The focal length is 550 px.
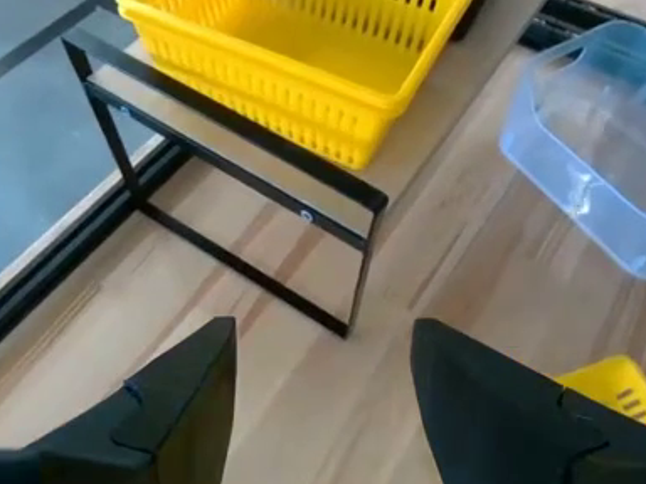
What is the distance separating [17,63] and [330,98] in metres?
1.894

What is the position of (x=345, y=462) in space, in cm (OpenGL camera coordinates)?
(1.4, -14.4, -35.3)

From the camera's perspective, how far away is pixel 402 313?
0.415 m

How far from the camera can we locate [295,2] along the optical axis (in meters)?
0.348

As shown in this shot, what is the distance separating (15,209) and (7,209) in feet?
0.077

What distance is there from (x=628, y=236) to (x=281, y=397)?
0.942 feet

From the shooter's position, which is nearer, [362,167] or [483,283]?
[362,167]

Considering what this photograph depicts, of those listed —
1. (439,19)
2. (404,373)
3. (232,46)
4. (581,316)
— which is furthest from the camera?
(581,316)

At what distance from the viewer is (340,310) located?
1.355 ft

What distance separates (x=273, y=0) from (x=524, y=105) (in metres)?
0.229

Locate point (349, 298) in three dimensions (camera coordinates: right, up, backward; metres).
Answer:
(0.019, -0.043, -0.419)

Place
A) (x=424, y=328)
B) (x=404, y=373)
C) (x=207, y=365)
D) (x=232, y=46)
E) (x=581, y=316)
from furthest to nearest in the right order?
(x=581, y=316), (x=404, y=373), (x=232, y=46), (x=424, y=328), (x=207, y=365)

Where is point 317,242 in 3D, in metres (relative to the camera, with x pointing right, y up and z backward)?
(-0.006, -0.001, -0.443)

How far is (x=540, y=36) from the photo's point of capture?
593 mm

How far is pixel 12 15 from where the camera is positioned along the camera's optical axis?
6.176 ft

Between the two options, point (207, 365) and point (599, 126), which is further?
point (599, 126)

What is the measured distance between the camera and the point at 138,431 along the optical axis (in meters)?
0.061

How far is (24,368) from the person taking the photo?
0.368 m

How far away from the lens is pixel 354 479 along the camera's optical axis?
34.9 centimetres

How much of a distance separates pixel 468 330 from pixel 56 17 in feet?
6.622

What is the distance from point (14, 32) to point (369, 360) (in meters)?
1.998

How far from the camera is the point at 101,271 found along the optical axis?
0.415 meters
